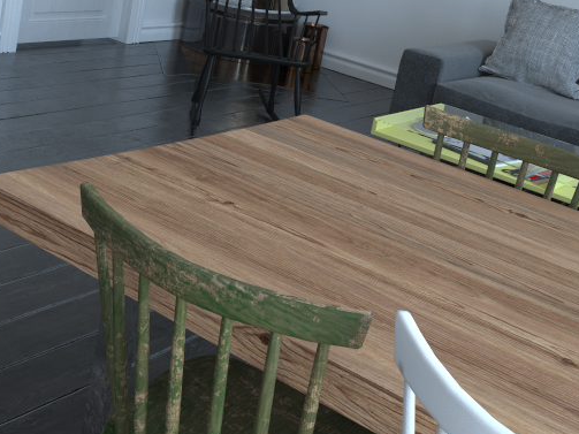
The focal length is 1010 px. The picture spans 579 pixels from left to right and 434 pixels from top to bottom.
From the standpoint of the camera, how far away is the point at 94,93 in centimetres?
500

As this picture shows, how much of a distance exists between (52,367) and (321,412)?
3.35ft

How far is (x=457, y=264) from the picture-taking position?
1.76 meters

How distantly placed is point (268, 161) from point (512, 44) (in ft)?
11.6

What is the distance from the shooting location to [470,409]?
1087 millimetres

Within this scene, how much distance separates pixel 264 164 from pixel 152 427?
0.64 meters

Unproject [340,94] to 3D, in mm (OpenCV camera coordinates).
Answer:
(303, -721, 6048)

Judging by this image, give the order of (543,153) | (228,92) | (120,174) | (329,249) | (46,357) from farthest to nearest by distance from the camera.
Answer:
(228,92) > (46,357) > (543,153) > (120,174) > (329,249)

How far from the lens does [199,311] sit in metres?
1.44

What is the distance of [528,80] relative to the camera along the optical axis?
5.29 metres

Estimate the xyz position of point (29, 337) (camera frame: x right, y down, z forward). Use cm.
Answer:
(-67, 31, 267)

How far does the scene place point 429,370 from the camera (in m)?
1.13

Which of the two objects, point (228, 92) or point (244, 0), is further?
point (244, 0)

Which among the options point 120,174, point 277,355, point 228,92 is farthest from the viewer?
point 228,92

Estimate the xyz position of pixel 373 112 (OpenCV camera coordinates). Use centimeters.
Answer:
(48, -59, 580)

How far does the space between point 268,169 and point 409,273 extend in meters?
0.46

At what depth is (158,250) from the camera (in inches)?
51.2

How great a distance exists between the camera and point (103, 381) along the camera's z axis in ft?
6.38

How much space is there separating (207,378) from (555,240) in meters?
0.70

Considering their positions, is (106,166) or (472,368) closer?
(472,368)

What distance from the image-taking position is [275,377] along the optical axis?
1.30m

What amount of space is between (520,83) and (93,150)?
7.63ft

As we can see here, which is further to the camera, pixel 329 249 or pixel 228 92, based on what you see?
pixel 228 92
